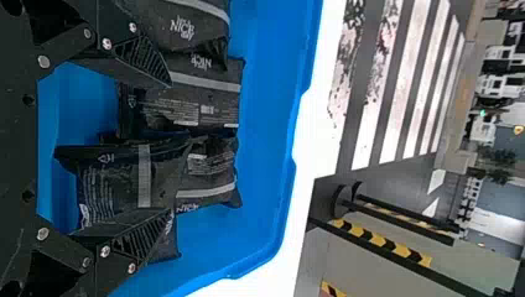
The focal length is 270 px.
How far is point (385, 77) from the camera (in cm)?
262.9
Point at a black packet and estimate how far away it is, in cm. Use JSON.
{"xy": [199, 103], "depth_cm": 25.0}
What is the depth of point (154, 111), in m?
0.220
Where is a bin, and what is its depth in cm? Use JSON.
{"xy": [230, 238], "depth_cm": 31.6}
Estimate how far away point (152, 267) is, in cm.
24.4
